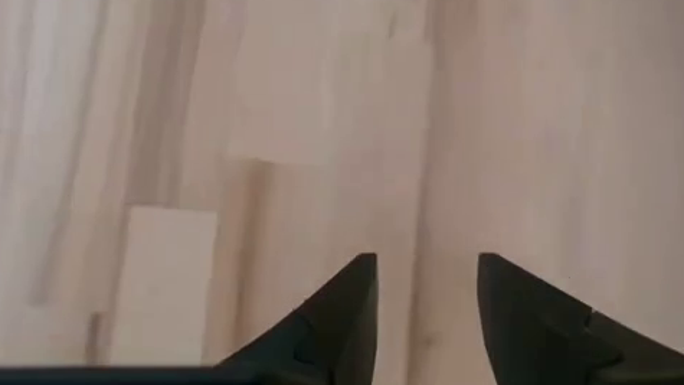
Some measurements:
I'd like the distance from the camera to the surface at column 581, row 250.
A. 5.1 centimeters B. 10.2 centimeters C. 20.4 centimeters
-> C
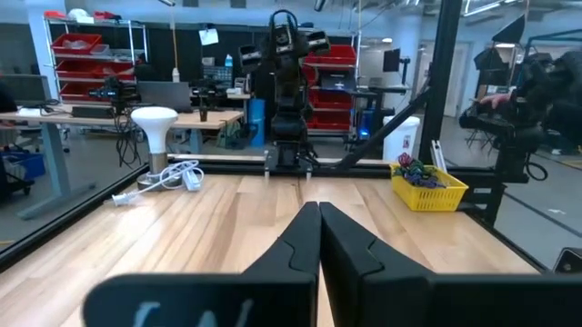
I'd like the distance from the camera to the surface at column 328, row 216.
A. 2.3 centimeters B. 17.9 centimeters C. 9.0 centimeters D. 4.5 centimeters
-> C
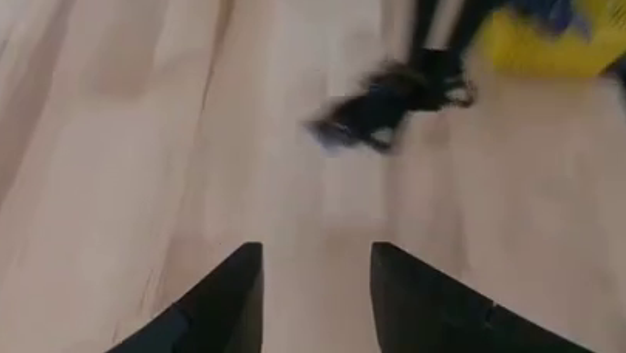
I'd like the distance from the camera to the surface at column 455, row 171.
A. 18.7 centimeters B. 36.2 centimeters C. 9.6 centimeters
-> B
